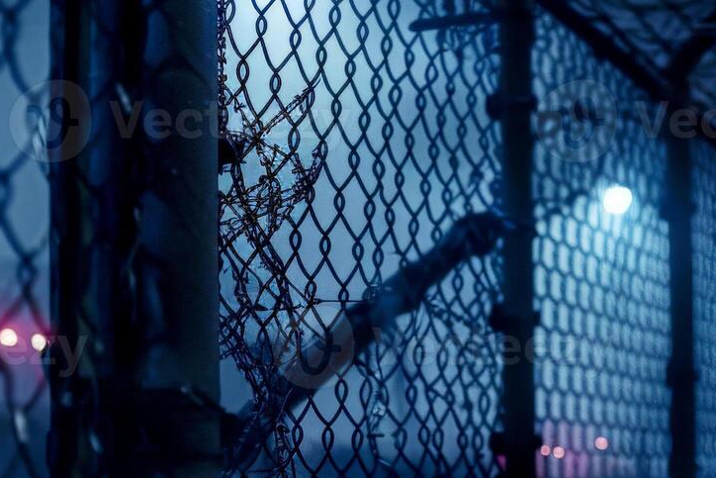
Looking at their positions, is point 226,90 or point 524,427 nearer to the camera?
point 226,90

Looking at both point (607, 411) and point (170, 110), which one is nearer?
point (170, 110)

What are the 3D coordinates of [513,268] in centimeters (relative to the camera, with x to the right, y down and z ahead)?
(33, 6, 278)

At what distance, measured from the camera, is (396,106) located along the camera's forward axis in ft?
7.95

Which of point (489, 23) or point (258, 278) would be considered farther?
point (489, 23)

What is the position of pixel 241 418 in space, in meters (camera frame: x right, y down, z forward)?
(-0.15, 0.24, 1.77)

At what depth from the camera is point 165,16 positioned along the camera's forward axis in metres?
1.44

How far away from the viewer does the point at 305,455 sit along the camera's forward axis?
6.65 feet

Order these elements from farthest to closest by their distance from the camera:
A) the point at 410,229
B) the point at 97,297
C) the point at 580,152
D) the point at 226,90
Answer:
the point at 580,152, the point at 410,229, the point at 226,90, the point at 97,297

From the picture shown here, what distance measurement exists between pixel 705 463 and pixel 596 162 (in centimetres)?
138

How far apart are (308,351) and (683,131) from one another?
226 cm

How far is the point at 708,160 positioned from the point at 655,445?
117cm

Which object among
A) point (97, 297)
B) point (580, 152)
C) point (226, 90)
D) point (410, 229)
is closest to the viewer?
point (97, 297)

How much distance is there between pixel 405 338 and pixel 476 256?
0.34 meters

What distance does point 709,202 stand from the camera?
463cm

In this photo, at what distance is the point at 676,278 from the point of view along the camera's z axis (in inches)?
150

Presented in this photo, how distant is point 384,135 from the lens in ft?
7.72

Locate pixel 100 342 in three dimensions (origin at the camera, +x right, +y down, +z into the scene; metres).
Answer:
(-0.27, 0.11, 1.38)

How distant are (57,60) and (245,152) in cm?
54

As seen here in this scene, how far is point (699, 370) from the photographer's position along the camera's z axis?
411cm

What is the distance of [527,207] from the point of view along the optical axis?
2.81m

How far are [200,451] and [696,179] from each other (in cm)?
332

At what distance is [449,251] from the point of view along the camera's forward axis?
8.26ft
